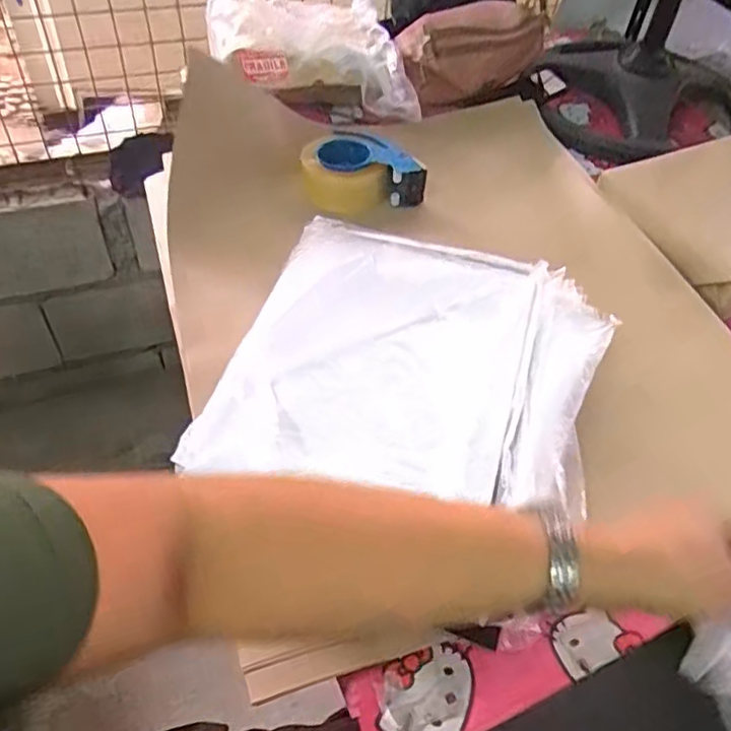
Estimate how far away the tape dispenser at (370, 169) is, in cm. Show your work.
Edges: (302, 174), (426, 174)
Real span ≈ 17.8 cm
Span in pixels = 426 - 302 = 124 px
Focal length ≈ 650 px
Depth = focal length × real span / span in pixels = 650 × 17.8 / 124 = 93.3 cm
